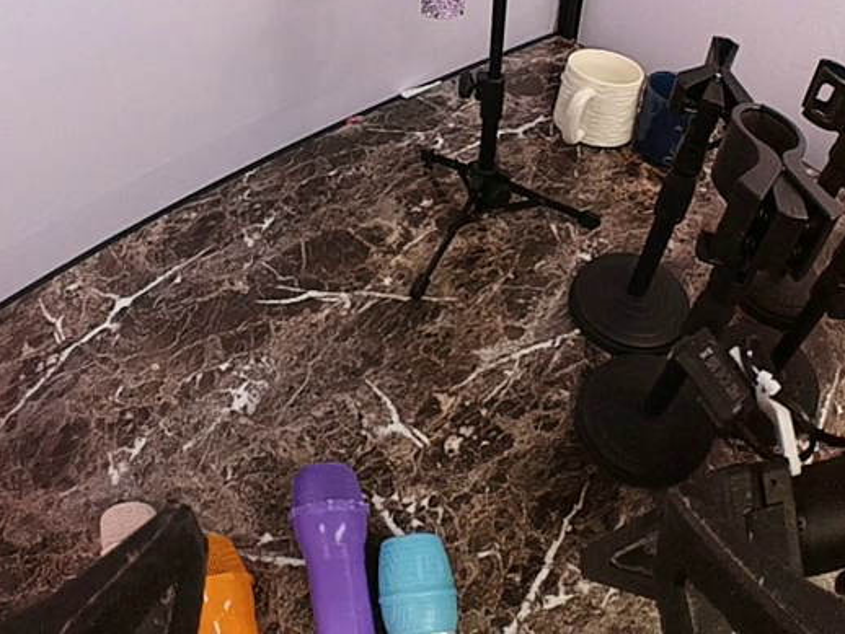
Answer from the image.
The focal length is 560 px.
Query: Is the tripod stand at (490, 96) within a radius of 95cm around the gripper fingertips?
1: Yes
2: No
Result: 1: Yes
